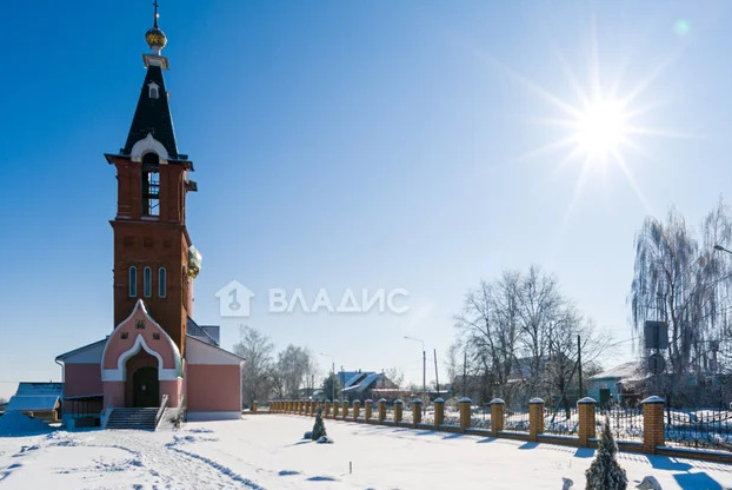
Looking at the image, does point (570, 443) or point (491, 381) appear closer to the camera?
point (570, 443)

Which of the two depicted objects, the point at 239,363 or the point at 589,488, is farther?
the point at 239,363

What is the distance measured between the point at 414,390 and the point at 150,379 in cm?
4451

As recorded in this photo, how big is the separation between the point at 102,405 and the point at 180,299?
255 inches

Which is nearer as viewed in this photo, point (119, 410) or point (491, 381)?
point (119, 410)

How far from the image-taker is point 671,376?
92.4 feet

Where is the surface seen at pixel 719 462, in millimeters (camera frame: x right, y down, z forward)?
(6765, 4258, 10776)

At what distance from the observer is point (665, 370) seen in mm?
28712

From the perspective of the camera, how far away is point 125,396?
78.7 feet

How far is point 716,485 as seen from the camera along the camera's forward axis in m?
8.36

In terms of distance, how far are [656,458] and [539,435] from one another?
4.30 metres

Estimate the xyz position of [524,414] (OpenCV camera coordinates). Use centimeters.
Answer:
(820, 903, 2857)

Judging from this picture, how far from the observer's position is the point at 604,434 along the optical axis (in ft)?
24.3

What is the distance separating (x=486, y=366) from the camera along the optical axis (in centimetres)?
3725

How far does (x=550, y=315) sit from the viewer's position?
36.5m

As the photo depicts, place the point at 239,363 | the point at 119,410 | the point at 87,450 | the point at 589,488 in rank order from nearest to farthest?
the point at 589,488
the point at 87,450
the point at 119,410
the point at 239,363

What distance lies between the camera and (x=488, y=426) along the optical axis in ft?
65.0

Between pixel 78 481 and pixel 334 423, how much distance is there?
66.9 ft

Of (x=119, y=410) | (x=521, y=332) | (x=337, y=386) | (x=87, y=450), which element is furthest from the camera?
(x=337, y=386)

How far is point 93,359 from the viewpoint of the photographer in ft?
85.2

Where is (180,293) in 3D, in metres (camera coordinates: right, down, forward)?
(-9.79, 2.63, 27.22)

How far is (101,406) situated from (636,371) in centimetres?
3937

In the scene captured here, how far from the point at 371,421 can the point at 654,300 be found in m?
16.7
